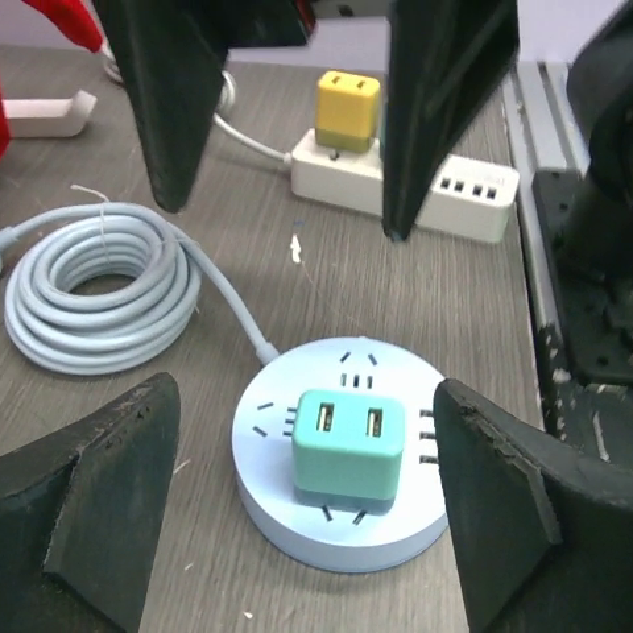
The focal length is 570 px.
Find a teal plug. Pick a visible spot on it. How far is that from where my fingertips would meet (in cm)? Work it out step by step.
Where the fingertips would meet: at (305, 388), depth: about 14.9 cm
Teal plug: at (350, 446), depth: about 19.8 cm
Forward = object depth - fingertip depth = 19.8 - 14.9 = 4.9 cm
Right of the fingertips: about 1.5 cm
Down from the fingertips: about 2.6 cm
Distance = sqrt(forward^2 + right^2 + down^2) = sqrt(4.9^2 + 1.5^2 + 2.6^2) = 5.7 cm
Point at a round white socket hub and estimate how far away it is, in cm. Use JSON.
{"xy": [389, 538], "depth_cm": 22.3}
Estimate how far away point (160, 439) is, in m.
0.130
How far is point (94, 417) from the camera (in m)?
0.110
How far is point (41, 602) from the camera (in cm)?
7.4
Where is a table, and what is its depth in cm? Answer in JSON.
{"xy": [284, 264], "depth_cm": 37.4}
